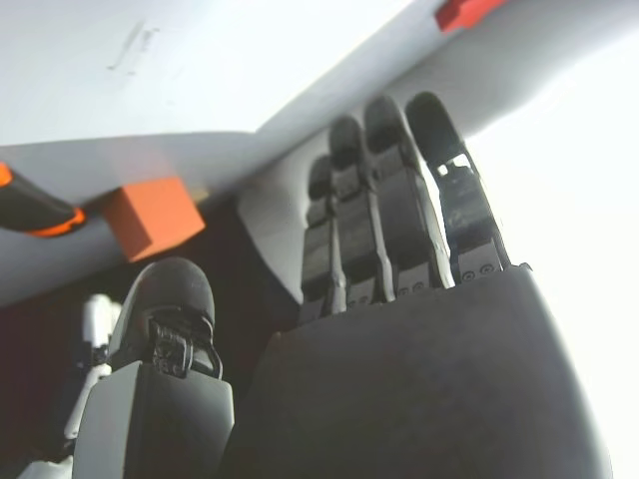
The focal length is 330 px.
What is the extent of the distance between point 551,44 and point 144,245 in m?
0.407

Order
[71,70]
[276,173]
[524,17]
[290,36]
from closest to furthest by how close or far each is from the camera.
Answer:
1. [71,70]
2. [290,36]
3. [524,17]
4. [276,173]

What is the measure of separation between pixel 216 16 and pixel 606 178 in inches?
13.64

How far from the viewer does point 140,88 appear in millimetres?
163

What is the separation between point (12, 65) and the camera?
11.4 centimetres

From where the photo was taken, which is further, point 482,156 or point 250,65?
point 482,156

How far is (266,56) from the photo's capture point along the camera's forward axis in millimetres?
189

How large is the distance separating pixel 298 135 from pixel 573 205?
30.3cm

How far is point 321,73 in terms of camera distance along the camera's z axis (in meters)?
0.249

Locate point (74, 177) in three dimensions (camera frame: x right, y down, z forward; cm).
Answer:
(-18.6, -5.4, 22.6)

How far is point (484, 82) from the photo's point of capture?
0.322 m

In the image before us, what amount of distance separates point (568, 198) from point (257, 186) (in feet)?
1.351

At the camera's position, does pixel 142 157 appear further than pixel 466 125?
No

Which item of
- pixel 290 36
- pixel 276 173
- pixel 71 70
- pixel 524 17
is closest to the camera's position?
pixel 71 70

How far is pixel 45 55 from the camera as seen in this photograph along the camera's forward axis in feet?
0.385

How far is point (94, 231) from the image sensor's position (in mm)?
368

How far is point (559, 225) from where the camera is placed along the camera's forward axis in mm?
337

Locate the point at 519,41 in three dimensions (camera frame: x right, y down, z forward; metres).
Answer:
(0.163, -0.196, 0.297)

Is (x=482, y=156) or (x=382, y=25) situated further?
(x=482, y=156)

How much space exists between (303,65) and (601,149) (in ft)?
0.911

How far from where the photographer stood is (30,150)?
170 mm

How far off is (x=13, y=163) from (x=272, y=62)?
0.503 feet

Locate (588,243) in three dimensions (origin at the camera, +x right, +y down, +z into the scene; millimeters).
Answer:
(251, -11, 333)
